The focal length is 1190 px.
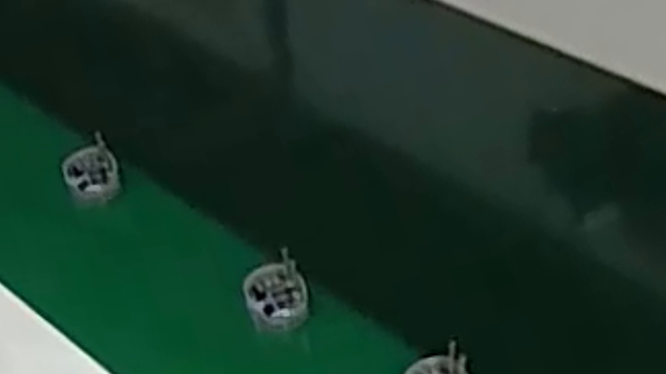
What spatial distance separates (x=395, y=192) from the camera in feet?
3.44

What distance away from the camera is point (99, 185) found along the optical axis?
58.5 centimetres

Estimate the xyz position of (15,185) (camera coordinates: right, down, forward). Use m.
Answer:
(-0.155, -0.001, 0.576)

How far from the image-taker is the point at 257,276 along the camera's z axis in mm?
513

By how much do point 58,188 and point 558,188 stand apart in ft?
1.79

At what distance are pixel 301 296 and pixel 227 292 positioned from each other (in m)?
0.04

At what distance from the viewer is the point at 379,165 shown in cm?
105.3

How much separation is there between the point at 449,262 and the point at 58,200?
53.2cm

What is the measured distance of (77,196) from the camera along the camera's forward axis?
0.58m

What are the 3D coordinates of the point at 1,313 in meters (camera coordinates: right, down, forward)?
(-0.147, 0.056, 0.518)

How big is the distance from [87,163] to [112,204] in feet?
0.09

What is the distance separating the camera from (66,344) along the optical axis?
504mm

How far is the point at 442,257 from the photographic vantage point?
41.07 inches

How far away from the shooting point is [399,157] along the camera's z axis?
102.5 centimetres

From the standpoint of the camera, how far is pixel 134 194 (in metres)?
0.58

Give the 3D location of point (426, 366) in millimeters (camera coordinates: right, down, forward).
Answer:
(37, 71, 473)
